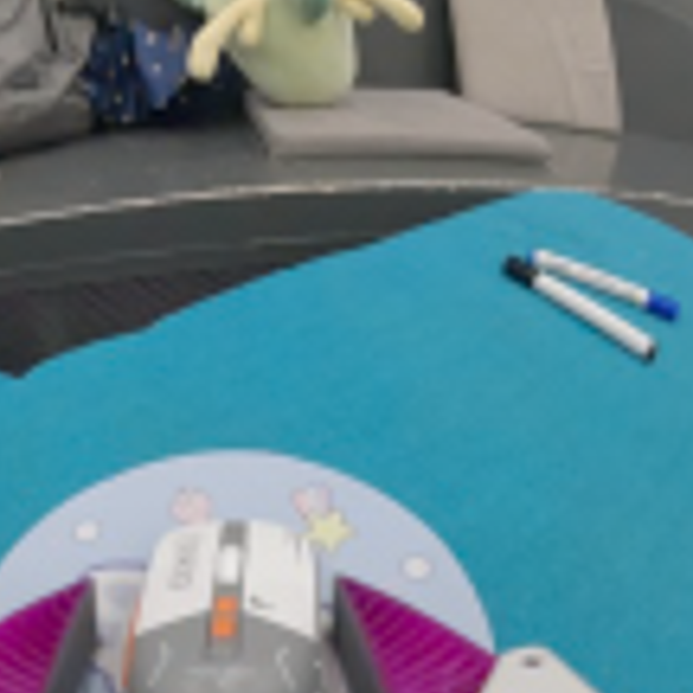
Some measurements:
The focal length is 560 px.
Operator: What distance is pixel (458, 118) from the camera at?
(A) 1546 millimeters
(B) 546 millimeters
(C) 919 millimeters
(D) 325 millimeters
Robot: C
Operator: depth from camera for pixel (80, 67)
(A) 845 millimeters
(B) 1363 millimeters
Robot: A
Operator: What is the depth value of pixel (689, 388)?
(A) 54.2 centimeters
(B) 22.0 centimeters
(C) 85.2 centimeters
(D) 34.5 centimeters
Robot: D
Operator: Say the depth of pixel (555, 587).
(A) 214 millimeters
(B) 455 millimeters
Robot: A
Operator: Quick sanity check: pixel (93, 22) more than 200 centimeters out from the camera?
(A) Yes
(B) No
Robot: B
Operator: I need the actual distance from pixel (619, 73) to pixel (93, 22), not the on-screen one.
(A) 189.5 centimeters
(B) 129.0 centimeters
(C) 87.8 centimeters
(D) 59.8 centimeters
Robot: B
